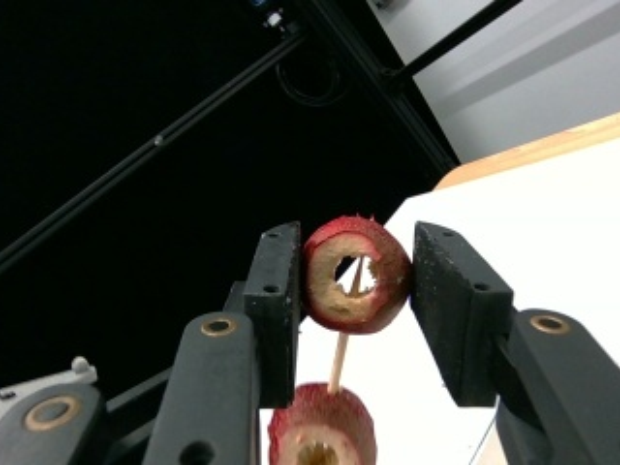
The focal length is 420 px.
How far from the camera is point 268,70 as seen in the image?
1.489 meters

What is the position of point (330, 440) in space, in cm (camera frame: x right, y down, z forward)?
(0.5, 5.3, 10.8)

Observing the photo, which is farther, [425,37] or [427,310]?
[425,37]

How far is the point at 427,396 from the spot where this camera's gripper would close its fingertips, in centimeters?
20.0

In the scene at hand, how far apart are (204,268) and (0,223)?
0.565m

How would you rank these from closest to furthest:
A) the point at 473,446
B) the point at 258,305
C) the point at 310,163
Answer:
the point at 258,305 → the point at 473,446 → the point at 310,163

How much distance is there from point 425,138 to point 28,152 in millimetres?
1272

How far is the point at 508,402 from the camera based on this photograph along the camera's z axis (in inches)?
2.67

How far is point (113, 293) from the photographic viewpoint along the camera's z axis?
1274mm

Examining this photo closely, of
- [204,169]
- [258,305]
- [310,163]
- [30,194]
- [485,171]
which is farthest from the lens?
[310,163]

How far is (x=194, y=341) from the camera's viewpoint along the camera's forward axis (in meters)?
0.066

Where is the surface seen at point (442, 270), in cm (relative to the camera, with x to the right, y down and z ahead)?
(2.6, 0.7, 8.3)

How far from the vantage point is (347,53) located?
4.734 feet

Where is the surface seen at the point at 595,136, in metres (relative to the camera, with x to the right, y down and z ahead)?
(0.291, -0.098, 0.418)

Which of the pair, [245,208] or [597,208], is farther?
[245,208]

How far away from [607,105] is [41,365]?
1902mm

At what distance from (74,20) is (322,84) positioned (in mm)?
814

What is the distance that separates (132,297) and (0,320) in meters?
0.335

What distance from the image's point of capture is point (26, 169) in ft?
3.929

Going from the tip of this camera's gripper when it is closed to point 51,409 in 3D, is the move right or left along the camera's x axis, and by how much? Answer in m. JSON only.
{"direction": "left", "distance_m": 0.045}

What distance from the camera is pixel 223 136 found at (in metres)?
1.422

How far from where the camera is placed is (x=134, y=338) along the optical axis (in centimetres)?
128.9

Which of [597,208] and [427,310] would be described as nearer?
[427,310]

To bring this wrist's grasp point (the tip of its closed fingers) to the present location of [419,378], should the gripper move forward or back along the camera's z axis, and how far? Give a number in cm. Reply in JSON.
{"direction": "forward", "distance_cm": 17.8}

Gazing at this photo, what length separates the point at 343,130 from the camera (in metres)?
1.594

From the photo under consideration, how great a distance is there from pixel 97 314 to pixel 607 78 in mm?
1727

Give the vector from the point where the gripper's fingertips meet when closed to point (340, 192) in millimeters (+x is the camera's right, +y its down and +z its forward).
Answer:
(102, -155, 1463)
